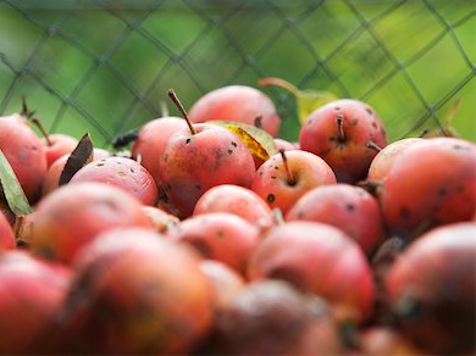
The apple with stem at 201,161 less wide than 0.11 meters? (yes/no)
yes
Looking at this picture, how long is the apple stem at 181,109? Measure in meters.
about 0.022 meters
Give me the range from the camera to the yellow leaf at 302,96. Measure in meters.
about 0.741 meters
